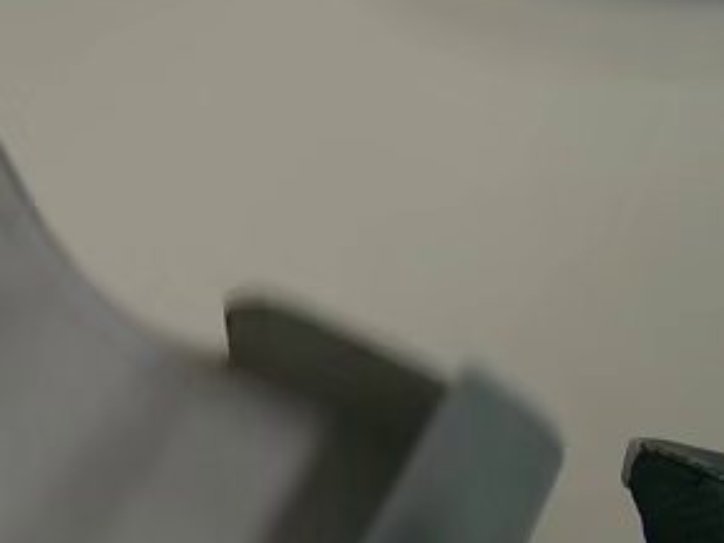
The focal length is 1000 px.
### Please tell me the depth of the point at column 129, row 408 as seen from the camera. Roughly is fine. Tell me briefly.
I'd say 156 mm.

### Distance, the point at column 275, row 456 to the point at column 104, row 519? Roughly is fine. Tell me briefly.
approx 28 mm

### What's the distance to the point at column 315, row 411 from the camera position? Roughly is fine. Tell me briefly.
Roughly 157 mm.

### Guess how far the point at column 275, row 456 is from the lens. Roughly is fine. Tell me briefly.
Maybe 152 mm.

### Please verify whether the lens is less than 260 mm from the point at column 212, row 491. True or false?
true

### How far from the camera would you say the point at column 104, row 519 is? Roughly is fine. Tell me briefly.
Maybe 145 mm.

